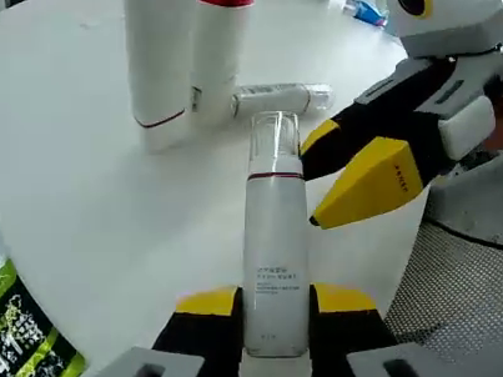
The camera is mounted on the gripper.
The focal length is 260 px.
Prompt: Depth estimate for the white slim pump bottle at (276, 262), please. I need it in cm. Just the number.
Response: 10.1

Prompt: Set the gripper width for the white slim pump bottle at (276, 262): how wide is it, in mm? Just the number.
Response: 27

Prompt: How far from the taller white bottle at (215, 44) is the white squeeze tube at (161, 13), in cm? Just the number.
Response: 5.7

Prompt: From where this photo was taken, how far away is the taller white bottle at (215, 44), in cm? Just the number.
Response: 17.9

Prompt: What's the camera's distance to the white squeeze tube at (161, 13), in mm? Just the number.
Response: 128

